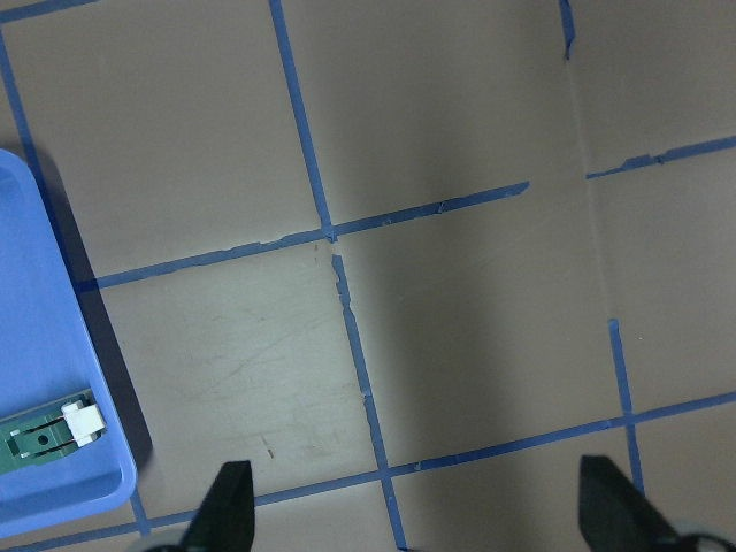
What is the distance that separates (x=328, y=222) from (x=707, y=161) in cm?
34.7

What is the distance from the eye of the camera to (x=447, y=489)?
1.708ft

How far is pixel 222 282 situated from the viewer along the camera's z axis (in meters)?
0.488

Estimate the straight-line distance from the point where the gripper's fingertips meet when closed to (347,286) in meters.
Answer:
0.336

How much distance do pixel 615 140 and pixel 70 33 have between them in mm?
484

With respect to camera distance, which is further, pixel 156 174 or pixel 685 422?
pixel 685 422

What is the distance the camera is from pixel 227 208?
1.570 feet

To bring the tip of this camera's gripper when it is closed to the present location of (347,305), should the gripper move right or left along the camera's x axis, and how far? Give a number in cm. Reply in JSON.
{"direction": "left", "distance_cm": 3.4}

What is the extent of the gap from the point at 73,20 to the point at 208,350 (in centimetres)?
30.9

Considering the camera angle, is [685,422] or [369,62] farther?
[685,422]

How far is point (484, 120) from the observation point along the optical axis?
1.545 feet

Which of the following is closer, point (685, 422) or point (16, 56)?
point (16, 56)

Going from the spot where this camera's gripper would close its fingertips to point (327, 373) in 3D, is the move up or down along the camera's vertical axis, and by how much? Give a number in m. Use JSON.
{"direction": "down", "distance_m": 0.032}

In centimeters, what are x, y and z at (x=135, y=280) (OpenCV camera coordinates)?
(-21.5, 0.2, 48.6)

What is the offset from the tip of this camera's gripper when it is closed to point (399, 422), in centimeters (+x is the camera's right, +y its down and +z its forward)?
(1.5, 8.1, 35.0)

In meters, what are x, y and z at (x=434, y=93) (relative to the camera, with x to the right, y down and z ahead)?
(0.055, -0.162, 0.467)

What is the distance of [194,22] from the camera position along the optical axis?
45.5 cm

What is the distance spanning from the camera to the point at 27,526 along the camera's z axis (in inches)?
19.10

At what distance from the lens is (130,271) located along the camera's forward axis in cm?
48.5

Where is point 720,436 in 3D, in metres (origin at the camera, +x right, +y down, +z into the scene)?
(0.340, 0.154, 0.518)

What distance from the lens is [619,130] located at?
0.474 metres

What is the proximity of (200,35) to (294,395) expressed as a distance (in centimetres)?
33.1

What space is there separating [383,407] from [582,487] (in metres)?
0.373

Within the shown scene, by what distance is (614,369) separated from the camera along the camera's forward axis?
506mm

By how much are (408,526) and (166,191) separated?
0.393m
